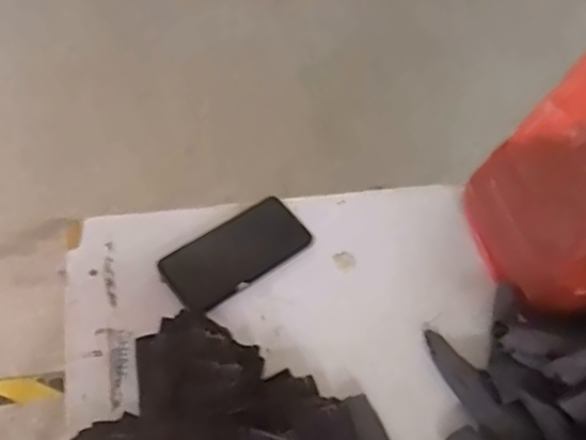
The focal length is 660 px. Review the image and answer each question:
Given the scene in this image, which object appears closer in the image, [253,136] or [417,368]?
[417,368]

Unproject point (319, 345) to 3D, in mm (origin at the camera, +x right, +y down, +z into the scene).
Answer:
(27, 129, 683)

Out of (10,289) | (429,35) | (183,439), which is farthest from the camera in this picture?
(429,35)

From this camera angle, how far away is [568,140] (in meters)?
0.657

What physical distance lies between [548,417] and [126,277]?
435 millimetres

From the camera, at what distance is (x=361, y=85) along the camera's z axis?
2.661 metres

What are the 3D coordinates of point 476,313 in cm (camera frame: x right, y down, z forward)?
(19.5, 9.9, 71.6)

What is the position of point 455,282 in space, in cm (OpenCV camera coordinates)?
(17.7, 6.8, 73.5)

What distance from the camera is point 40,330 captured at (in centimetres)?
146.6

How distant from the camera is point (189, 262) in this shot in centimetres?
71.3

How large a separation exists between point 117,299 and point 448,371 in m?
0.348

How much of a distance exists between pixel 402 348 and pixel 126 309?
291 millimetres

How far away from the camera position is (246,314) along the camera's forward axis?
687 mm

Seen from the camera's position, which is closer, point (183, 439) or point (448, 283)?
point (183, 439)

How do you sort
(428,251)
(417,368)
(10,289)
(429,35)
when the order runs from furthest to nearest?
(429,35)
(10,289)
(428,251)
(417,368)

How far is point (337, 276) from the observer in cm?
73.5

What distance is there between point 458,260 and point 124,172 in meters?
2.023

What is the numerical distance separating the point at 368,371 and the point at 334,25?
2097mm

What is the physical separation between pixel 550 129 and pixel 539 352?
216 mm

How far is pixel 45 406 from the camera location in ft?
4.468

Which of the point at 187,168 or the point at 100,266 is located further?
the point at 187,168

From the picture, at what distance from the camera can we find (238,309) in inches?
27.14

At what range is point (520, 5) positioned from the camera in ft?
7.673
